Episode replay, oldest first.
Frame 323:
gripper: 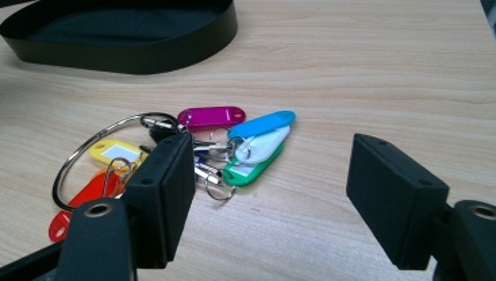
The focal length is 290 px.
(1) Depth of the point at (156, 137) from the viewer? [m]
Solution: 0.204
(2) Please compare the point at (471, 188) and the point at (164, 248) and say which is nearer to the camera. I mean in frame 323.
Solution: point at (164, 248)
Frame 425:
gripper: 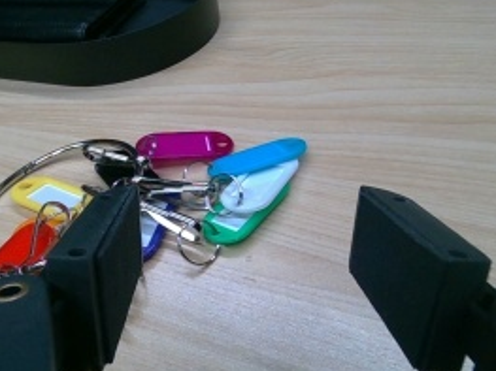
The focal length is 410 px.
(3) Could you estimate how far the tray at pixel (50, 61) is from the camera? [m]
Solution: 0.255
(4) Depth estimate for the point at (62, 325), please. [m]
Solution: 0.066
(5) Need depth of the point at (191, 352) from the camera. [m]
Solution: 0.133
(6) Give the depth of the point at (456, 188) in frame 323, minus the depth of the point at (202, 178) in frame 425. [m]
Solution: -0.040
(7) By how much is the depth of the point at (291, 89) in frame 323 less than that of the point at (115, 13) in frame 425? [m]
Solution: 0.081
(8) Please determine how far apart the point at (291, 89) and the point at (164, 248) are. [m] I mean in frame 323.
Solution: 0.178
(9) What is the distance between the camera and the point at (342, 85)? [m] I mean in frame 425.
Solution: 0.237
